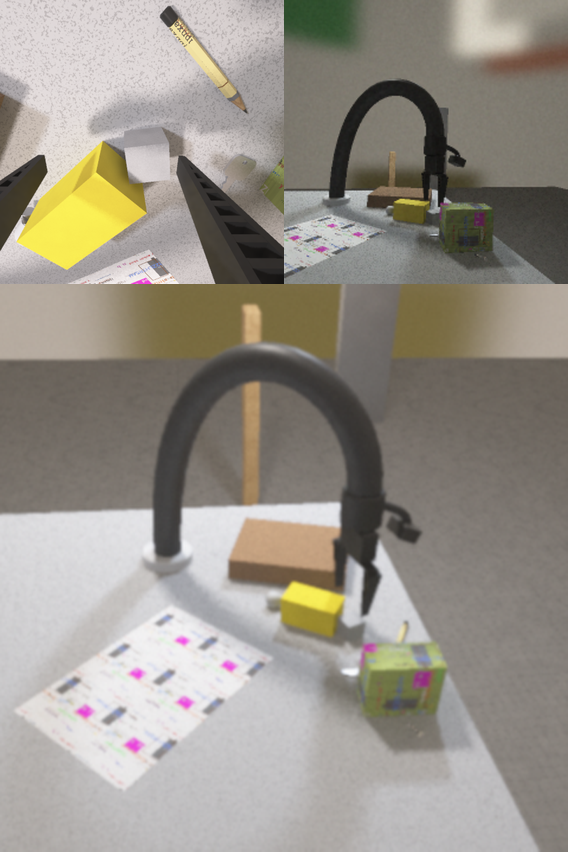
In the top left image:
how much to move the arm left or right and up or down so it lines up with the key seen at 237,170
[A] 11 cm to the right, then 3 cm down [B] 11 cm to the left, then 3 cm down [C] 11 cm to the left, then 3 cm up [D] 11 cm to the right, then 3 cm up
[A]
how far is the key seen at 237,170 in front of gripper along the direction its pointing
[A] 5 cm [B] 9 cm [C] 16 cm [D] 3 cm
[A]
how much left or right till im lined up with the pencil seen at 200,56
[A] 6 cm to the left [B] 6 cm to the right
[B]
Quick one: is the cube seen at 147,155 leftward of the tool tip?
[A] No [B] Yes
[A]
How far should the fingers shift up or down, in the wrist frame, to be in line with the pencil seen at 200,56?
[A] 6 cm down [B] 6 cm up
[B]
